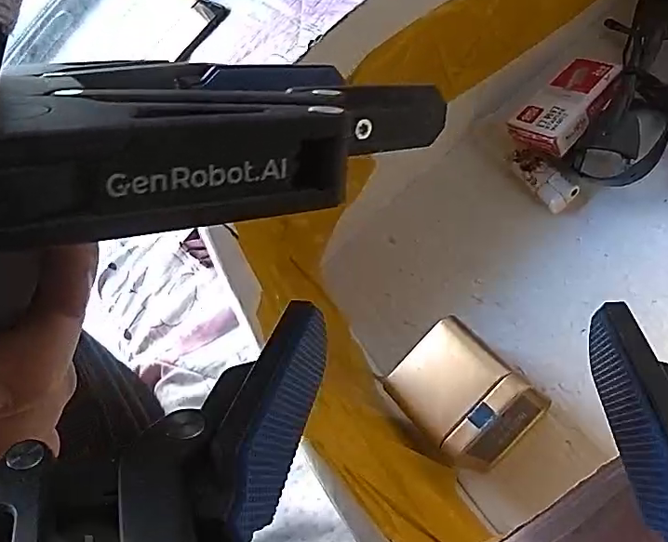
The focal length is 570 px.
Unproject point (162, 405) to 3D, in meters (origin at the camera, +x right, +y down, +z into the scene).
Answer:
(-0.120, 0.095, 0.375)

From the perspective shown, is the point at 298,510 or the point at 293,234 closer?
the point at 298,510

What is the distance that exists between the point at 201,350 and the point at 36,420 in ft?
0.799

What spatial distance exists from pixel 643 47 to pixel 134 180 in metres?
0.294

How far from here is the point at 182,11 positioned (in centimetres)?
68.3

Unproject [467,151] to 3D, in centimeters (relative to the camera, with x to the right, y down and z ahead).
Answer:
(8.1, -7.2, 33.5)

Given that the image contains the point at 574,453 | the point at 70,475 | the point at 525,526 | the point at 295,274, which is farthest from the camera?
the point at 295,274

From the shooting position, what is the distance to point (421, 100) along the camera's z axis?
154 millimetres

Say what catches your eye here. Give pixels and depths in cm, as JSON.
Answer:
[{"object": "red staple box", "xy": [563, 104], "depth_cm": 28.2}, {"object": "gold box", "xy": [466, 402], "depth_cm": 22.5}]

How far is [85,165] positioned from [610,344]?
3.81 inches

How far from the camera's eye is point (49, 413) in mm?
146

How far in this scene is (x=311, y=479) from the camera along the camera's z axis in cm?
30.2

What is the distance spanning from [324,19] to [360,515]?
44.9 cm

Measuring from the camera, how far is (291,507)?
29.9 cm

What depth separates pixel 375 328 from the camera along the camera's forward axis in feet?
1.055

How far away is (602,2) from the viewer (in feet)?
1.016

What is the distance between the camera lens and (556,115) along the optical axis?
0.918ft

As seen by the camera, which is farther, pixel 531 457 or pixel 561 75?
pixel 561 75
